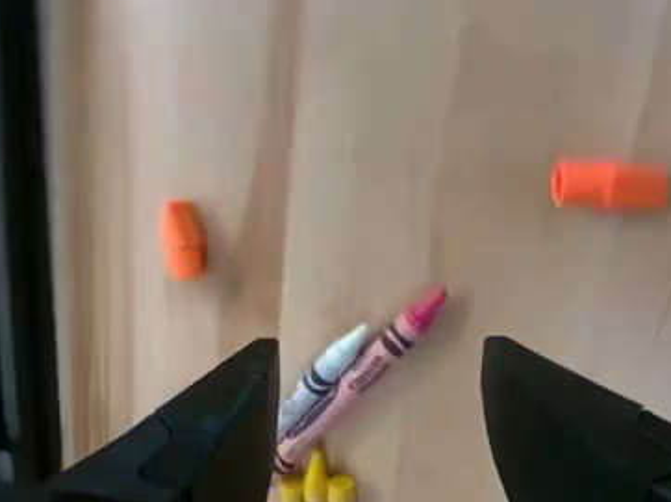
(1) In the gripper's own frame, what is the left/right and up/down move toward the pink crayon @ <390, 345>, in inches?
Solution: right 0.3 inches and down 1.0 inches
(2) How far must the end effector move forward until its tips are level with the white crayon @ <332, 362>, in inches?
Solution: 2.5 inches
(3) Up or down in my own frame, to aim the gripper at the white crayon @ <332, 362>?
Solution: down
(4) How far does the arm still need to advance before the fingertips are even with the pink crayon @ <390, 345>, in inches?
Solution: 2.2 inches
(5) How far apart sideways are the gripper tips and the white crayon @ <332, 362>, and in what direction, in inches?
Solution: left 0.4 inches
